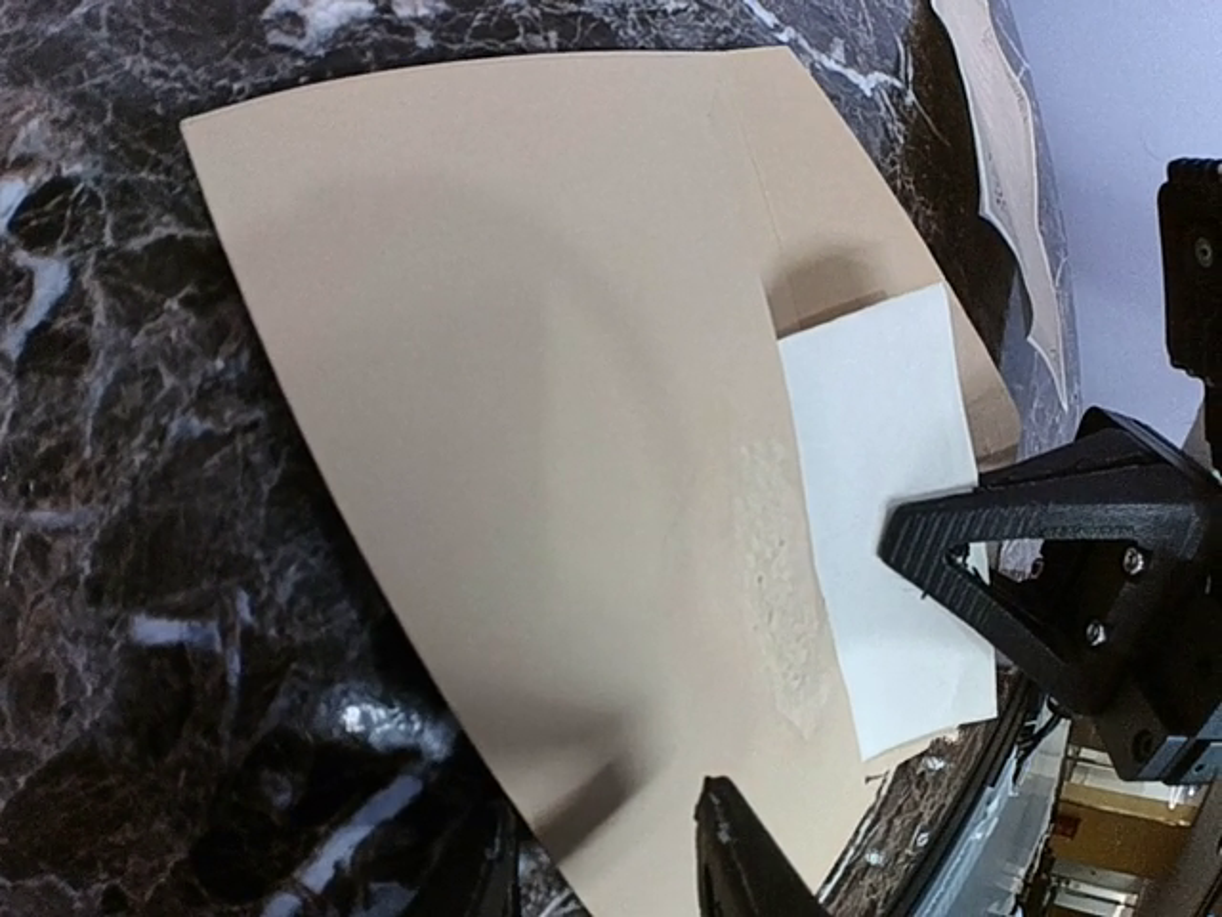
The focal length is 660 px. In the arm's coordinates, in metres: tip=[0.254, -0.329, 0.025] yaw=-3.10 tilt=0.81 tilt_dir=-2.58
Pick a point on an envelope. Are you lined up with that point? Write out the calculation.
Envelope: pixel (524, 272)
Where the gripper would land, going straight down: (580, 792)
Gap right in the image ≈ -0.007 m
Gap up in the image ≈ 0.080 m
Image right, in the arm's axes = (cos(yaw), sin(yaw)) = (cos(-3.10), sin(-3.10)) = (-0.999, -0.042)
Image up, in the arm's axes = (-sin(yaw), cos(yaw)) = (0.042, -0.999)
Move = gap right · image right + gap up · image up = -0.007 · (-0.999, -0.042) + 0.080 · (0.042, -0.999) = (0.010, -0.080) m
New position = tip + move = (0.254, -0.329) + (0.010, -0.080) = (0.264, -0.409) m
Length of the move = √(0.010² + (-0.080)²) = 0.081 m
Lined up (within 0.02 m)? 0.081 ≥ 0.02, so no
